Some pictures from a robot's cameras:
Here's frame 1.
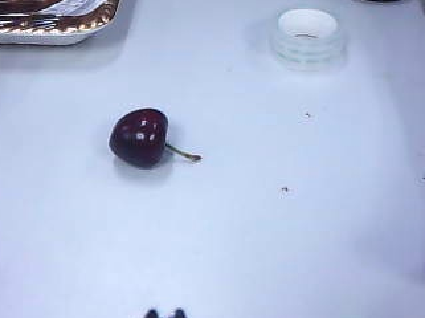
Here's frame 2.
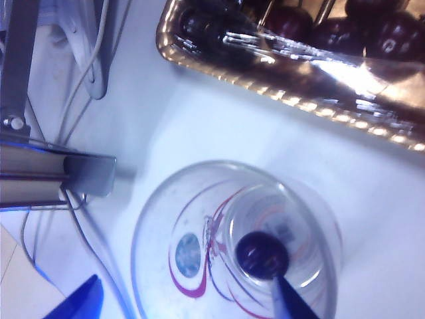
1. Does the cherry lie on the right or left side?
right
